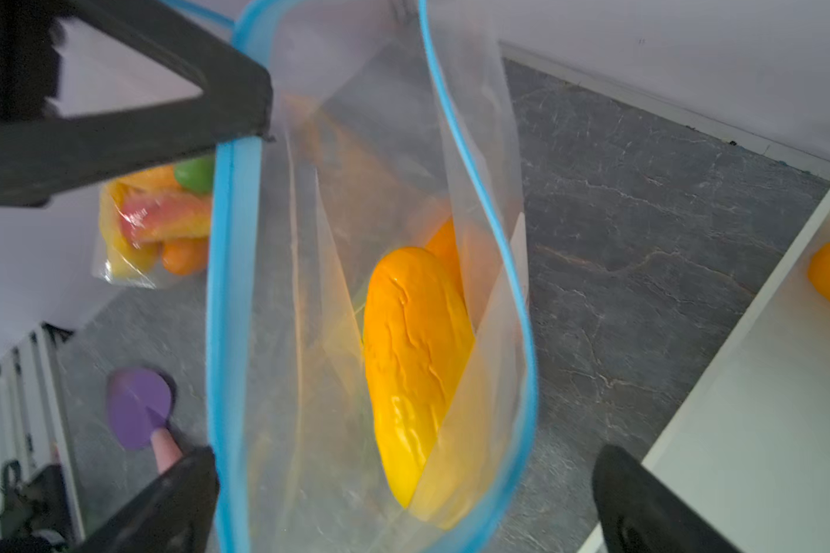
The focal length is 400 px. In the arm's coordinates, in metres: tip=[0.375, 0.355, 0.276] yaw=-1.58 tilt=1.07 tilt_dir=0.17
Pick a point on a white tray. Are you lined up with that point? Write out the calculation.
White tray: at (810, 455)
Spot straight below the gripper: (502, 510)
Offset right in the image: about 0.203 m
Offset up in the image: about 0.029 m
Image right, in the arm's axes = (cos(yaw), sin(yaw)) = (cos(-1.58), sin(-1.58)) = (-0.009, -1.000)
Image up, in the arm's axes = (-sin(yaw), cos(yaw)) = (1.000, -0.009)
Move = offset right * image right + offset up * image up = 0.203 * (-0.009, -1.000) + 0.029 * (1.000, -0.009) = (0.027, -0.203) m
Target = tip + move = (0.375, 0.355) + (0.027, -0.203) = (0.402, 0.152) m
Length of the move = sqrt(0.027^2 + (-0.203)^2) = 0.205 m
Lined up (within 0.02 m)? 0.205 >= 0.02, so no
